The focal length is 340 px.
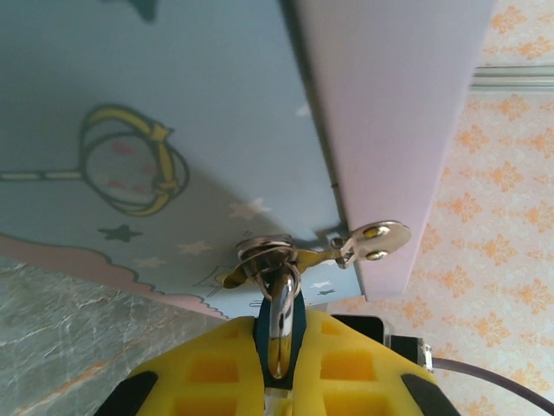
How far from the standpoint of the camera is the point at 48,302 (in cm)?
12.4

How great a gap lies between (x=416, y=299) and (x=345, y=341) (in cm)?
64.5

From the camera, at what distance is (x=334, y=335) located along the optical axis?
3.10 inches

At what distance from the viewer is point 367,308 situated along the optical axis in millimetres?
670

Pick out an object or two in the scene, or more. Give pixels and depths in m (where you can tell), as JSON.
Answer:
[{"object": "small round latch plate", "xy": [374, 241], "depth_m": 0.076}, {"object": "pale blue tin", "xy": [173, 104], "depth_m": 0.038}, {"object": "padlock", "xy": [297, 317]}]

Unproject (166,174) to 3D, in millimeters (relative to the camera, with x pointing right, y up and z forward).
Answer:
(-15, 5, 48)

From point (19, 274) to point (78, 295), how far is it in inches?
1.05

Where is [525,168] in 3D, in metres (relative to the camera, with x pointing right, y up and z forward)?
(0.476, 0.076, 0.634)

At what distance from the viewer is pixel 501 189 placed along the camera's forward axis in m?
0.64

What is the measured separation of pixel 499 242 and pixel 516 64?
0.34 meters

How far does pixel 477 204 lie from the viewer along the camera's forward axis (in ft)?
2.13

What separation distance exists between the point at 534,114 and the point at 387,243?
0.77 meters

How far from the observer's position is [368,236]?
0.07 m

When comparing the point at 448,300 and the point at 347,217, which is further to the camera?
the point at 448,300

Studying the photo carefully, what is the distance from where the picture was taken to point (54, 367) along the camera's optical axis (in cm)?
12.9

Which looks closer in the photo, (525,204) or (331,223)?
(331,223)

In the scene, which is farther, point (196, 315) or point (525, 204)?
point (525, 204)

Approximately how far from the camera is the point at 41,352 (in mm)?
124
